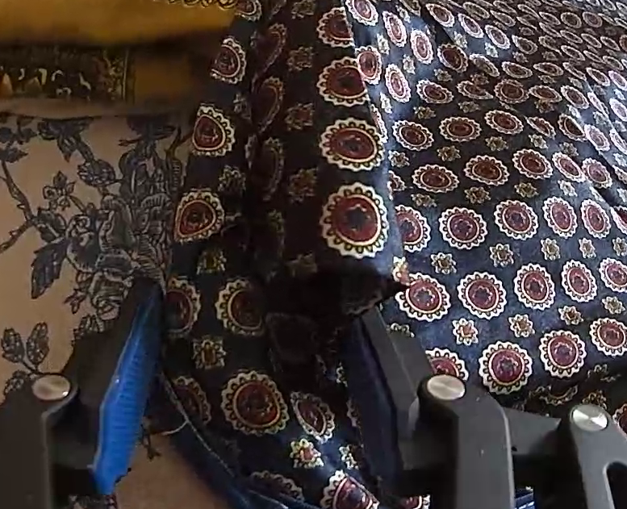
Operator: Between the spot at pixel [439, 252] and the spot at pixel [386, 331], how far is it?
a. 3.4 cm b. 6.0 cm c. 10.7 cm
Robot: b
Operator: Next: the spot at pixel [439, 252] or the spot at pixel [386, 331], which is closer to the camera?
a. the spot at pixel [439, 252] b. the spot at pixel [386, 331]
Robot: b
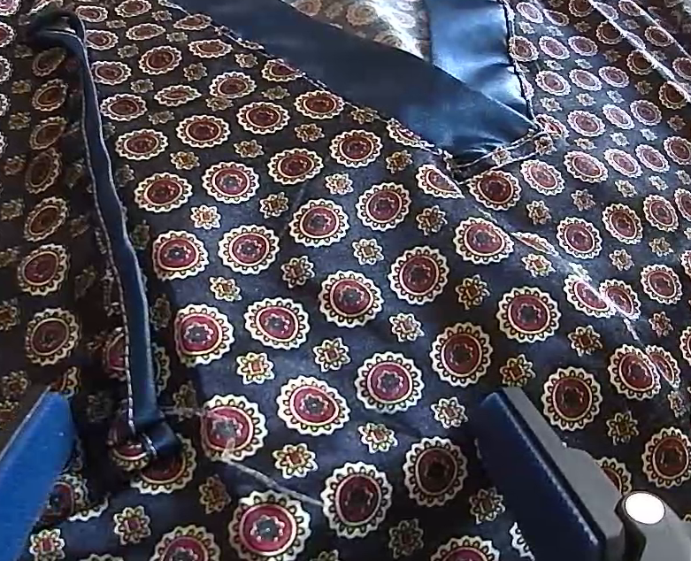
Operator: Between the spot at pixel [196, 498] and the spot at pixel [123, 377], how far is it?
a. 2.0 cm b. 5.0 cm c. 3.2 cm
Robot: c
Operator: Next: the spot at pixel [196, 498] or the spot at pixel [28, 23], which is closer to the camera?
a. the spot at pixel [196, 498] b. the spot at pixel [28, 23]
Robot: a
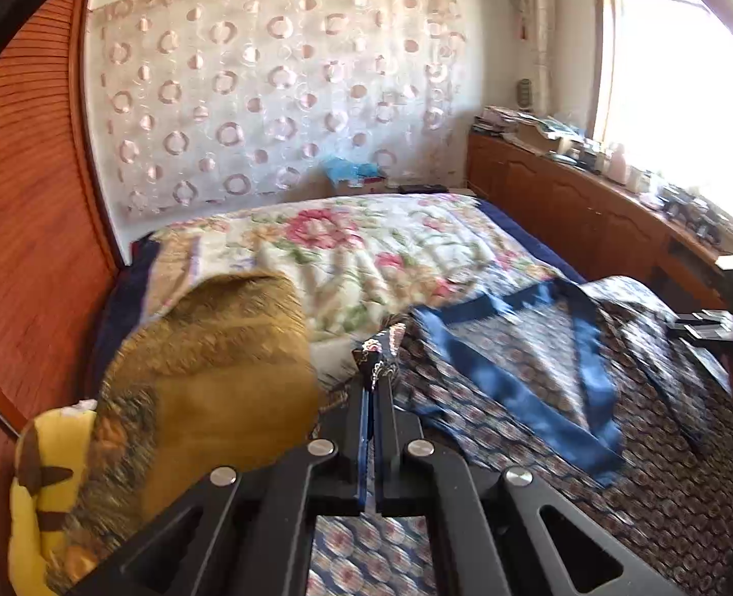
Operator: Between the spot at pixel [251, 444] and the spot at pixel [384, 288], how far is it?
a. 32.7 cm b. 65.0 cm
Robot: b
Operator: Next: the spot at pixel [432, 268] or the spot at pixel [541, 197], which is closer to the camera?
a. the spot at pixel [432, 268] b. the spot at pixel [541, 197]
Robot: a
